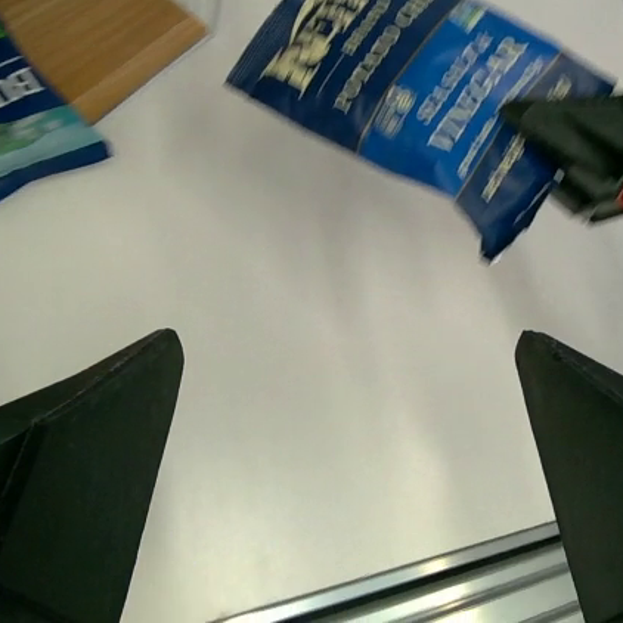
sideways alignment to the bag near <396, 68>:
right 2.1 cm
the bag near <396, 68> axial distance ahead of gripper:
22.6 cm
